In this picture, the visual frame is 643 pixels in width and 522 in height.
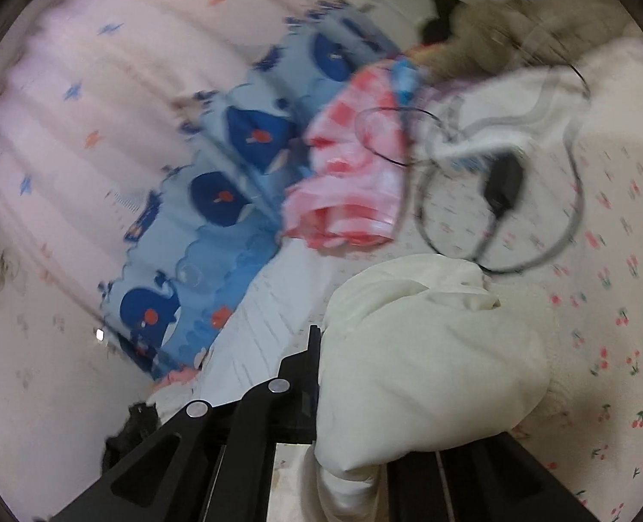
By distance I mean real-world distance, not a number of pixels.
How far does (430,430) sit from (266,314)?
52.8cm

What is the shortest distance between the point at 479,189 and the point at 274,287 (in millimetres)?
454

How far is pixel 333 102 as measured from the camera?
0.536 metres

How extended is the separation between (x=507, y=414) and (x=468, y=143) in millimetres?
354

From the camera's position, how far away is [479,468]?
0.132ft

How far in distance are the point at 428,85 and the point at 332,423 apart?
54.8 cm

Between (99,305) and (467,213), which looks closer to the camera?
(467,213)

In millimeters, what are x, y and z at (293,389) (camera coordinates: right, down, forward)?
(-9, 40, 77)

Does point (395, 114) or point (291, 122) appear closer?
point (395, 114)

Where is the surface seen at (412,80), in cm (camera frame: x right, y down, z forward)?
(17.5, -35.1, 40.5)

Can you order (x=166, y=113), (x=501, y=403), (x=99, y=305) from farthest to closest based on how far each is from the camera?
(x=99, y=305)
(x=166, y=113)
(x=501, y=403)

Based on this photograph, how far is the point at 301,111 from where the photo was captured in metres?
0.657

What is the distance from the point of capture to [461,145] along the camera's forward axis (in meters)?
0.309

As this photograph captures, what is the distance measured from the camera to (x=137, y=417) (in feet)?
2.048

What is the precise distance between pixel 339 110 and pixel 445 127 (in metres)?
0.254

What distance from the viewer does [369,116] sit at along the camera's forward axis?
42.6 cm

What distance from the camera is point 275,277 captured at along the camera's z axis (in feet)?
1.956

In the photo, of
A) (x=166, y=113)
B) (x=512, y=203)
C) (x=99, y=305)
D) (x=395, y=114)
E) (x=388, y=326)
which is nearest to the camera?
(x=388, y=326)

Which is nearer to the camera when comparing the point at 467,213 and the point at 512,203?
the point at 512,203

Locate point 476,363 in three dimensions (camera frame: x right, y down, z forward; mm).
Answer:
(39, 26, 55)

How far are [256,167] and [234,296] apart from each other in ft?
1.310

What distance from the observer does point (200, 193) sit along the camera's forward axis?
2.438 ft

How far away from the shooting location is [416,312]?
75 millimetres
